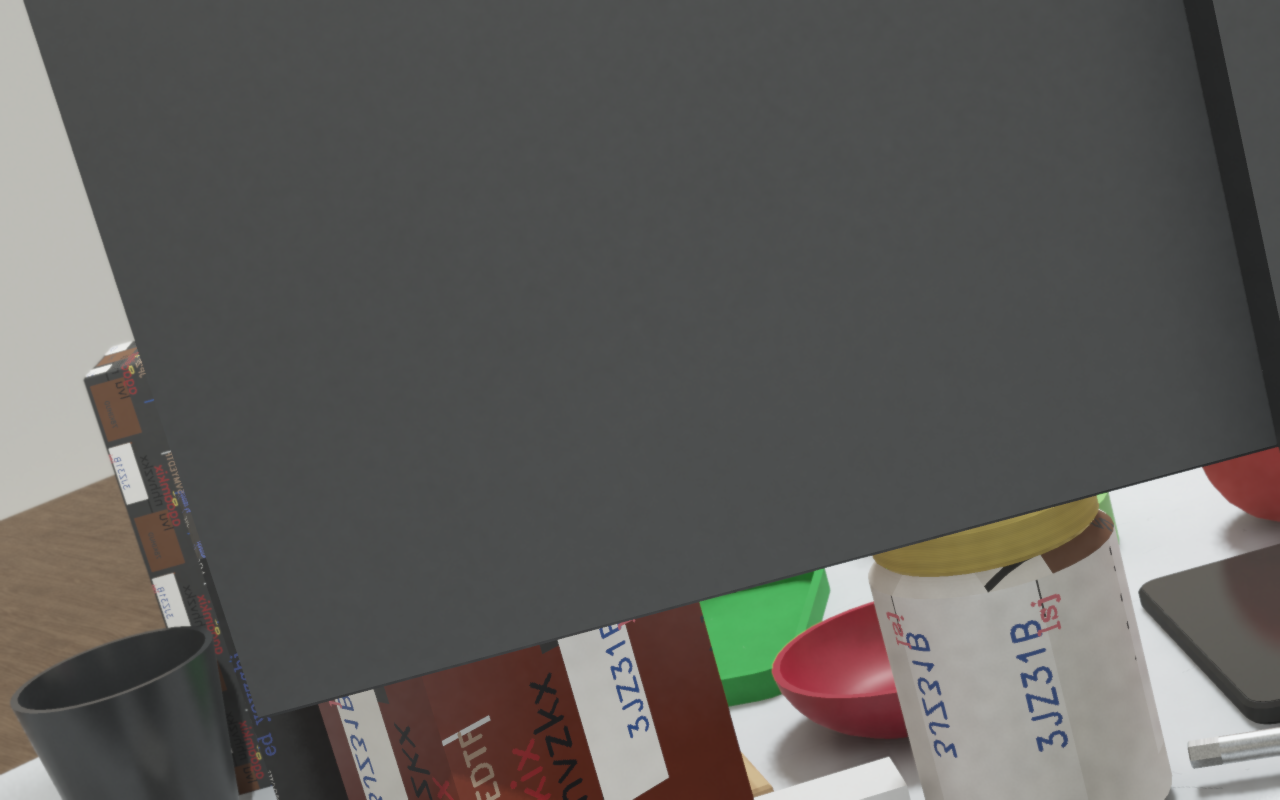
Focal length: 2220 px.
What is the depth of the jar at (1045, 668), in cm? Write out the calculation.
Physical size: about 7.6 cm
Opposite edges: (901, 706), (1141, 644)
Size in pixels = sqrt((1141 - 901)^2 + (706 - 644)^2) = 248 px
Distance = focal length * physical size / size in pixels = 2220 * 7.6 / 248 = 68.0 cm
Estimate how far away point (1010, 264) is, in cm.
53.2
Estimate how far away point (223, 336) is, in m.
0.530
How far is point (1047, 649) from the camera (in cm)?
66.5
